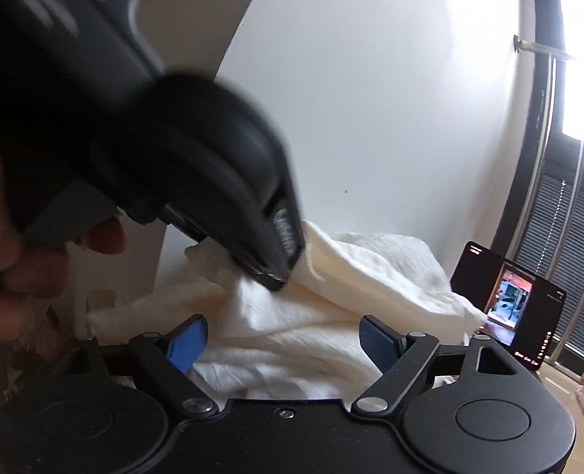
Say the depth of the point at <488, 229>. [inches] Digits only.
29.4

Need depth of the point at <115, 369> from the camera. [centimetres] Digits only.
7.4

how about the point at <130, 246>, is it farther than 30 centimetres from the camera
no

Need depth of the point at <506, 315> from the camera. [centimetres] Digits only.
49.5

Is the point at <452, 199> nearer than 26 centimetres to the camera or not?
no

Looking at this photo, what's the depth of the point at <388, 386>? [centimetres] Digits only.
6.2

